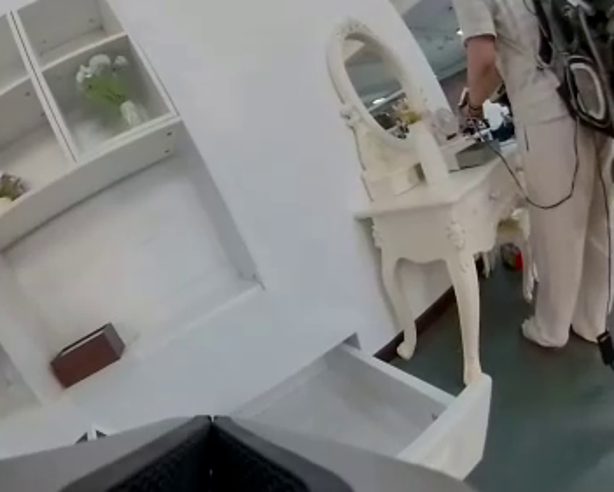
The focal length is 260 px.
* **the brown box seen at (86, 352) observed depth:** 0.526 m
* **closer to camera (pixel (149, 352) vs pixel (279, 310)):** pixel (149, 352)
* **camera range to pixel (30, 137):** 0.545 m
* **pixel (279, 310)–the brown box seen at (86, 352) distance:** 0.584 m
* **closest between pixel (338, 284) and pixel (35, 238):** pixel (35, 238)
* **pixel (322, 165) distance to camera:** 1.116 m
